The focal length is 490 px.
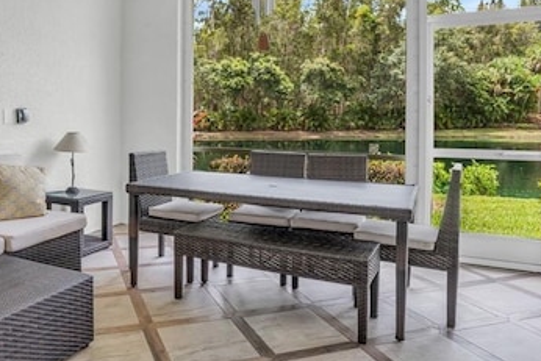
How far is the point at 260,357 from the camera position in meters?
2.59

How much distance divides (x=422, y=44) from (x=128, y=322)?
3.10m

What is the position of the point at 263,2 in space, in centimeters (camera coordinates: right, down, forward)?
(-4, -103, 277)

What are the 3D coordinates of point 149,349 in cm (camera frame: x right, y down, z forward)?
(-64, 87, 257)

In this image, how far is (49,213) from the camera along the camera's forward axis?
3334 millimetres

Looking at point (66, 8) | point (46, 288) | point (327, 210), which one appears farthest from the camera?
point (66, 8)

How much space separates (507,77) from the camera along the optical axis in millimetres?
4100

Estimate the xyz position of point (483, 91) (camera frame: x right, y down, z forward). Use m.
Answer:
(1.65, -0.73, 4.16)

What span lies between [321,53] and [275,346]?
8.96 ft

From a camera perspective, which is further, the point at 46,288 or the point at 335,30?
the point at 335,30

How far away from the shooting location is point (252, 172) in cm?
387

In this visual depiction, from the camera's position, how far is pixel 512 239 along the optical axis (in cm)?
427

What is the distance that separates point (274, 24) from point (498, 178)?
228 centimetres

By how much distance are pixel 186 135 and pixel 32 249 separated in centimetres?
231

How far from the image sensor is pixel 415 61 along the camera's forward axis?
13.7 feet

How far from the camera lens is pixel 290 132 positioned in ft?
15.5

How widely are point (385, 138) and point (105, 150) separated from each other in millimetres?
2703

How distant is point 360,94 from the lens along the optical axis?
4.45m

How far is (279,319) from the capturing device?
306 centimetres

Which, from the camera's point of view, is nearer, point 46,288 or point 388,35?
point 46,288

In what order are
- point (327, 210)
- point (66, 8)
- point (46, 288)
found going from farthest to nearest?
1. point (66, 8)
2. point (327, 210)
3. point (46, 288)

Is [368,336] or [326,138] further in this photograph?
[326,138]

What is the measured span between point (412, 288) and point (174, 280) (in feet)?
5.41
